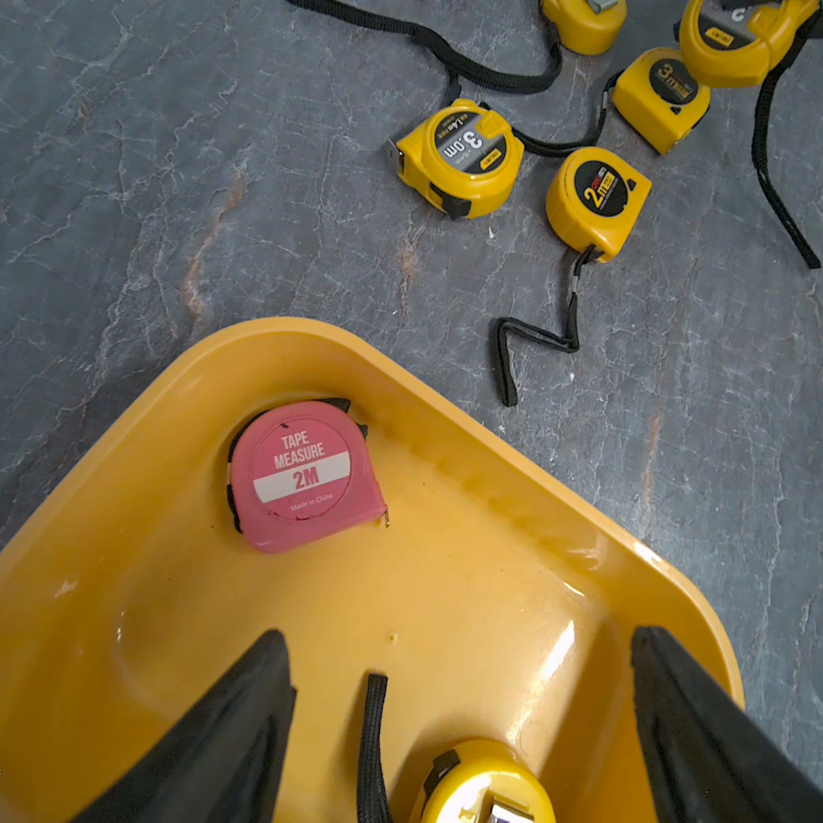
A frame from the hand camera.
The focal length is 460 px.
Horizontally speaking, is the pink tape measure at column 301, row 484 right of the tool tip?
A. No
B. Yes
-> A
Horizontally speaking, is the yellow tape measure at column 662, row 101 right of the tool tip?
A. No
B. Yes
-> B
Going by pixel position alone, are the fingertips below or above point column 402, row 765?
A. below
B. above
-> B
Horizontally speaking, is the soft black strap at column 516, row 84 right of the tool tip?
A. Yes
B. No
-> A
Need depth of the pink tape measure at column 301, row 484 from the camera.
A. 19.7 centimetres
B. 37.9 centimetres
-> A
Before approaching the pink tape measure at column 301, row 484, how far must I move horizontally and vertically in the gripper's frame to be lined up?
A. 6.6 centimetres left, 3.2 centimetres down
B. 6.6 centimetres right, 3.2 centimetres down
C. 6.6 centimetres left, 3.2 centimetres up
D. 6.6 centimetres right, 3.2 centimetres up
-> A
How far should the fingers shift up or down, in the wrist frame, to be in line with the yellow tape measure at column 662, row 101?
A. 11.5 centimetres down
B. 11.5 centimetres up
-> B
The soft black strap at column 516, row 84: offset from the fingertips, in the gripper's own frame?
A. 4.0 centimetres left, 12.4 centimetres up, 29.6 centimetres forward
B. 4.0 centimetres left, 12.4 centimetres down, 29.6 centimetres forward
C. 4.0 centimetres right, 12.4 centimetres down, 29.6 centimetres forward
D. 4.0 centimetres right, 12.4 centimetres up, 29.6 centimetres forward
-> D
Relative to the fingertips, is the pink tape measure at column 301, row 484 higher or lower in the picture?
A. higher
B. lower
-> A
